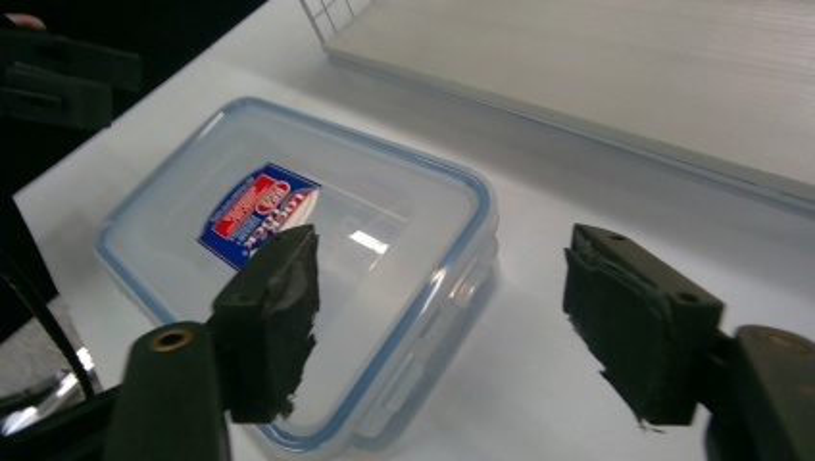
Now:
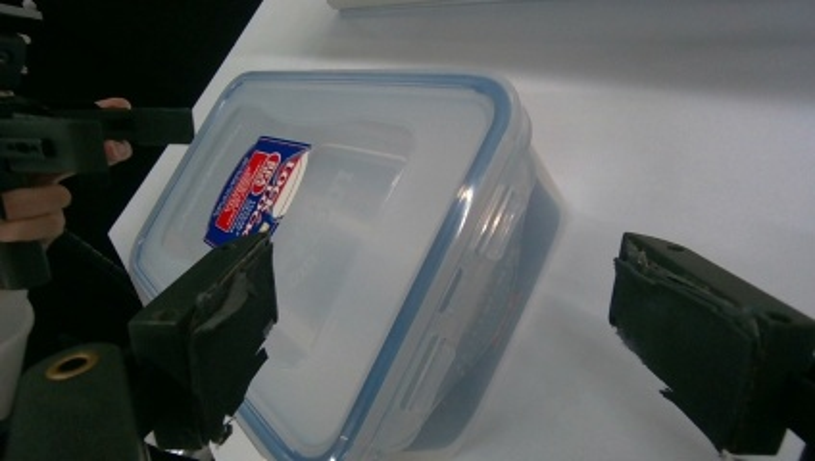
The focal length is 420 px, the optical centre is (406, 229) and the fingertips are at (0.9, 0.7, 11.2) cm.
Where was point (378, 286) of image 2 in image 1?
[374, 311]
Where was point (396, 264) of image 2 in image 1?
[390, 298]
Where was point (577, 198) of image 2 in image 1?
[508, 271]
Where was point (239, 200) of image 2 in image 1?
[241, 214]
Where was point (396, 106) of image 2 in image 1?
[402, 176]
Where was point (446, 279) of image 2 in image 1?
[429, 314]
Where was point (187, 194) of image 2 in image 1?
[176, 193]
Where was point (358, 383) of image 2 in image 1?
[351, 381]
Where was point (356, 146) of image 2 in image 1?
[364, 199]
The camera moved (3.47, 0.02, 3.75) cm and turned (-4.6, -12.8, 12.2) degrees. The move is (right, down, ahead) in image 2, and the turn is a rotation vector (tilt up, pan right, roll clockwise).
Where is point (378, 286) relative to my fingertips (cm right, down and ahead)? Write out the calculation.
In image 1: (374, 311)
Lens distortion: small
With the camera's turn undone = (374, 311) rotated by (4.6, 12.8, -12.2) degrees = (482, 272)
Disparity in x = 482 − 378 = 104 px
Pixels from centre = 482 − 406 = 76 px
Depth = (focal length × move right − pixels from centre × move ahead) / disparity = (420 × 3.47 − 76 × 3.75) / 104 = (1457.4 − 285) / 104 = 1172.4 / 104 = 11.3 cm
Right of the camera = (x − centre x) × depth / focal length = (378 − 406) × 11.3 / 420 = -0.8 cm
Down from the camera = (y − centre y) × depth / focal length = (286 − 229) × 11.3 / 420 = 1.5 cm
Offset = (right, down, depth) − fingertips = (-0.8, 1.5, 11.3) − (0.9, 0.7, 11.2) = (-1.7, 0.8, 0.1) cm
Between the fingers? yes
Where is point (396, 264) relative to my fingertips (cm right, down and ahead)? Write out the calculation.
In image 1: (390, 298)
Lens distortion: small
With the camera's turn undone = (390, 298) rotated by (4.6, 12.8, -12.2) degrees = (495, 257)
Disparity in x = 495 − 396 = 99 px
Pixels from centre = 495 − 406 = 89 px
Depth = (focal length × move right − pixels from centre × move ahead) / disparity = (420 × 3.47 − 89 × 3.75) / 99 = (1457.4 − 333.75) / 99 = 1123.65 / 99 = 11.4 cm
Right of the camera = (x − centre x) × depth / focal length = (396 − 406) × 11.4 / 420 = -0.3 cm
Down from the camera = (y − centre y) × depth / focal length = (264 − 229) × 11.4 / 420 = 0.9 cm
Offset = (right, down, depth) − fingertips = (-0.3, 0.9, 11.4) − (0.9, 0.7, 11.2) = (-1.2, 0.2, 0.2) cm
Between the fingers? yes
